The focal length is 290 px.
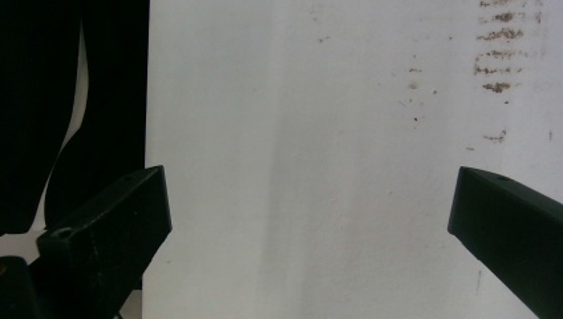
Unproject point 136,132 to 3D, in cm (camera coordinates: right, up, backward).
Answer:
(-14.3, 2.6, -28.4)

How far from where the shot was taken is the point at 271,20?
0.647ft

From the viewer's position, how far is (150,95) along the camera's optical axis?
8.08 inches

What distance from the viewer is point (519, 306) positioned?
0.645 feet

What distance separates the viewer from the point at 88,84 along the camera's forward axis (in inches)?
11.24

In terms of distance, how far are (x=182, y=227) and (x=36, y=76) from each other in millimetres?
201

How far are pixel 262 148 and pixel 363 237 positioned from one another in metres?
0.094

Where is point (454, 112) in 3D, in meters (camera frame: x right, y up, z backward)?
(0.116, 0.031, -0.192)

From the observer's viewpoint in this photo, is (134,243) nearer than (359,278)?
Yes

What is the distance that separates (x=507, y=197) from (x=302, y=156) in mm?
136

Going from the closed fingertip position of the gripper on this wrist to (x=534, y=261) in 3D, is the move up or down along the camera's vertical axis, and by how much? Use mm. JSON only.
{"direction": "down", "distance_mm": 17}

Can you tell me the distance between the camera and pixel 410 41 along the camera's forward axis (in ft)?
0.629

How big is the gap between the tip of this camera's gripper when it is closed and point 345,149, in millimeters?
94

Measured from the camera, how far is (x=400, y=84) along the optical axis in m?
0.193

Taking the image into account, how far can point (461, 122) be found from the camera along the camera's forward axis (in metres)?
0.192

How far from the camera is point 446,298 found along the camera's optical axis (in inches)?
7.83

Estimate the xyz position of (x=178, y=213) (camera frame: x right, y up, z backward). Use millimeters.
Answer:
(-74, -39, -208)

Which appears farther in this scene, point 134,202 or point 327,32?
point 327,32

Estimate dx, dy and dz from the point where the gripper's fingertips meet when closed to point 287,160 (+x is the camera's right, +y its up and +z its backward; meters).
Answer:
(-0.004, 0.006, -0.089)

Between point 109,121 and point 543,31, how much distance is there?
1.173 feet

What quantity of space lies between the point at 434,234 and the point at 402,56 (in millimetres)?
123

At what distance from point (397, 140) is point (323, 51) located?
7.9 centimetres

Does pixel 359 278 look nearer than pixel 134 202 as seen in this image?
No

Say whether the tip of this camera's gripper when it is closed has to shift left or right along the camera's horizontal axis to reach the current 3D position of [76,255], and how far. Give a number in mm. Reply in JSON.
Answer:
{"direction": "left", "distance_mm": 49}

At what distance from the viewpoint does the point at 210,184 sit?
0.205 m
